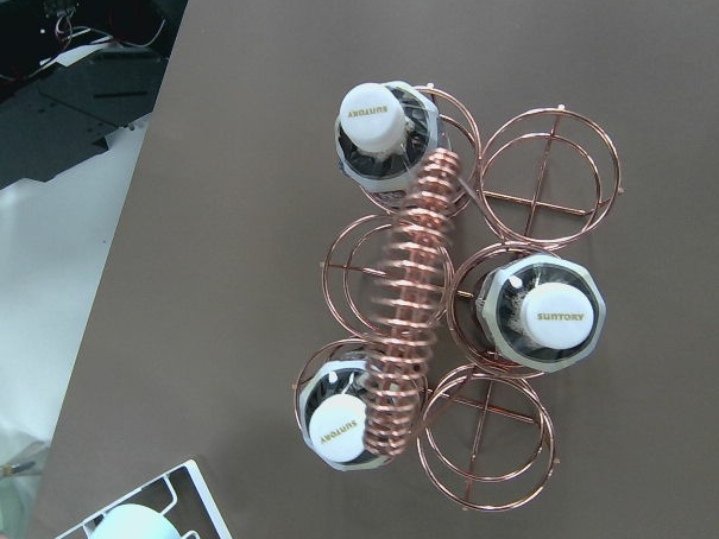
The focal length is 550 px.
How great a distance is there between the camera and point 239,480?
1.688 ft

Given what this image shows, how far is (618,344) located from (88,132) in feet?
1.957

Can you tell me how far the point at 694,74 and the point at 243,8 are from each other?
0.403 meters

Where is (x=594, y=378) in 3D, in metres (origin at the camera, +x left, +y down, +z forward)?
(-0.189, 0.088, 0.444)

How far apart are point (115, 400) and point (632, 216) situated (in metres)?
0.503

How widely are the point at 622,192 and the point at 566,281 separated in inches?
8.00

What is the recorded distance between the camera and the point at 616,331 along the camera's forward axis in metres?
0.442

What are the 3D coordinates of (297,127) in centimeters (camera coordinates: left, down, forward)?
(5.7, -13.2, 51.4)

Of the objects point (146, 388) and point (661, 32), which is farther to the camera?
point (146, 388)

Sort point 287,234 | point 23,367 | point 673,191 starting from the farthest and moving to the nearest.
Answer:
point 23,367, point 287,234, point 673,191

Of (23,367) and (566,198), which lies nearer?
(566,198)

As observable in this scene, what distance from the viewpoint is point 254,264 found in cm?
51.9

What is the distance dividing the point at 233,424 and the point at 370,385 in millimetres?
248

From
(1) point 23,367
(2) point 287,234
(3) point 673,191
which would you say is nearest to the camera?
(3) point 673,191

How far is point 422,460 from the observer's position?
0.474 meters

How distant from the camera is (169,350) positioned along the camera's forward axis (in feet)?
1.762

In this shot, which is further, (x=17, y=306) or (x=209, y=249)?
(x=17, y=306)

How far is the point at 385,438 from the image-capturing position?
31.4 cm

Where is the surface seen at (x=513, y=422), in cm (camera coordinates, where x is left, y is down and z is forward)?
(-12.8, 12.7, 45.8)

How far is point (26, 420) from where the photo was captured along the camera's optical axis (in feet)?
2.262

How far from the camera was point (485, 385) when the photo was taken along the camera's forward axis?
18.29 inches

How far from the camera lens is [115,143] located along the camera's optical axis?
667 millimetres

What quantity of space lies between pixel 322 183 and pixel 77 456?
368 mm
